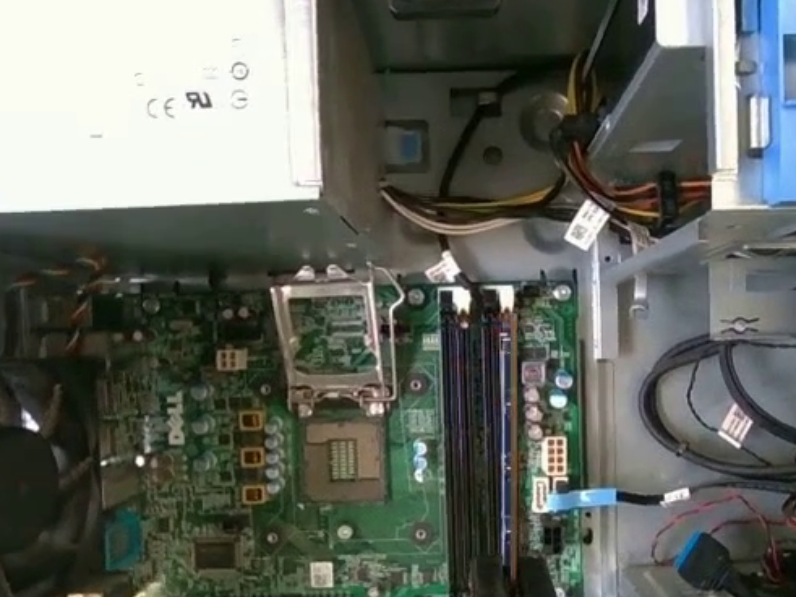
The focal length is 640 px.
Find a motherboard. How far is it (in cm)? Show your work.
Position in the image: (338, 443)
Opposite edges: (115, 507), (582, 472)
Size in pixels = sqrt((582 - 115)^2 + (507 - 472)^2) = 468 px
Real size ≈ 23.2 cm
Distance = focal length * real size / size in pixels = 640 * 23.2 / 468 = 31.7 cm
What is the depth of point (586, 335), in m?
0.327
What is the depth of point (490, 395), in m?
0.314
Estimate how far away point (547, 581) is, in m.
0.145
